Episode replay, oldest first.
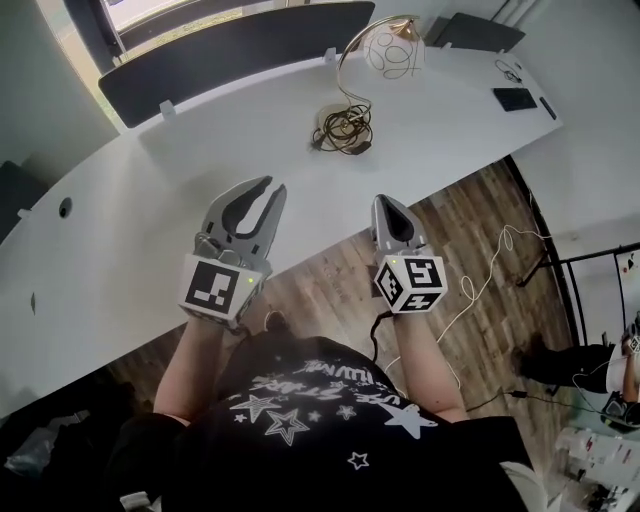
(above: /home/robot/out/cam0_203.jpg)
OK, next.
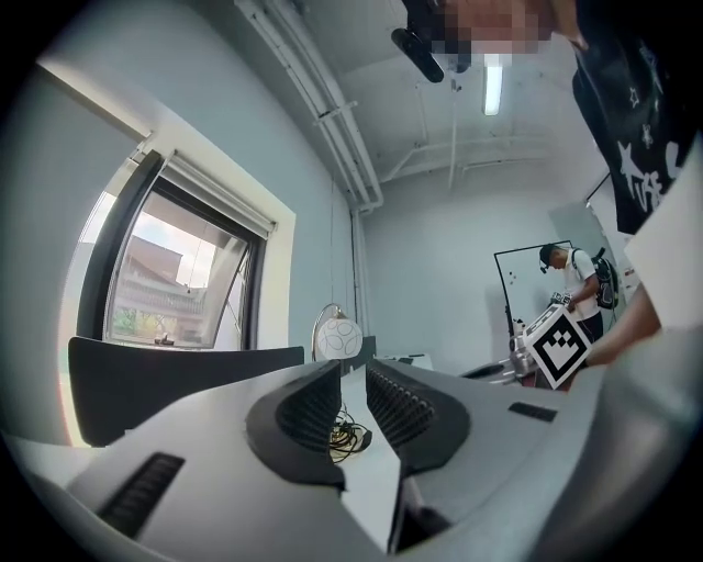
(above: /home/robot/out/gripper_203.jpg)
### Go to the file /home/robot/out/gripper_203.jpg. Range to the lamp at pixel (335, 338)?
427 mm

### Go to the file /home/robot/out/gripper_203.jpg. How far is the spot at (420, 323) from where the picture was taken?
1871 mm

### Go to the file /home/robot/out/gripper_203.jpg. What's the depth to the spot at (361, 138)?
1294 mm

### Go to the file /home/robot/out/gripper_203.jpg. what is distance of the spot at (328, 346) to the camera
427 mm

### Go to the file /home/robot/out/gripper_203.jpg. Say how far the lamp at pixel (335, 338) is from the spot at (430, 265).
1909 mm

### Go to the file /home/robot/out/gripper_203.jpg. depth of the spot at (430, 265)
1988 mm

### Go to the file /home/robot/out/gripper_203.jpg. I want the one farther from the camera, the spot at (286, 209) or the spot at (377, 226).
the spot at (377, 226)

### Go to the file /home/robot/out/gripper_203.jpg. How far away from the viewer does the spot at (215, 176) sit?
600 mm

